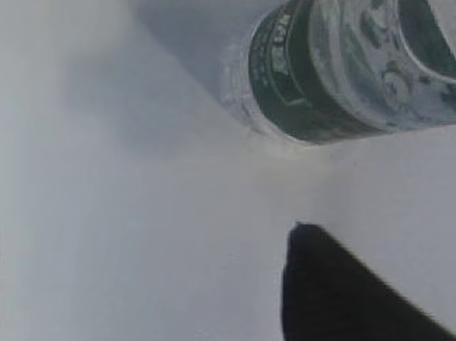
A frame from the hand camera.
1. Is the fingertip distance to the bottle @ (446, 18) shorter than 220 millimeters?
yes
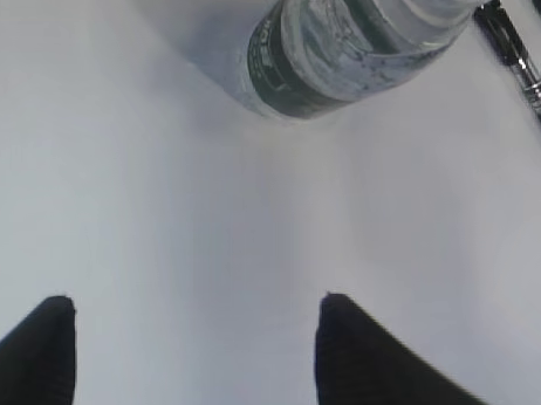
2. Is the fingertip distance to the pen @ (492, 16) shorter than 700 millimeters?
yes
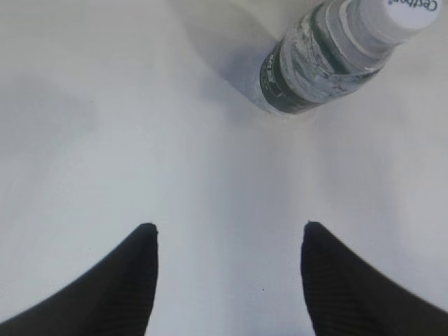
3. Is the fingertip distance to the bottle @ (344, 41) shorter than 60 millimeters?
no
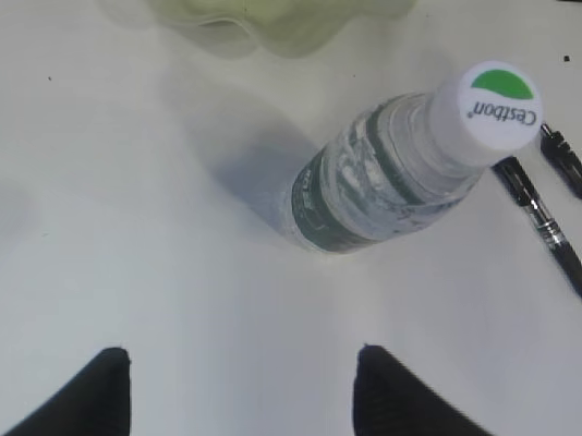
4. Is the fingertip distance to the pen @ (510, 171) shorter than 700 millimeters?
yes
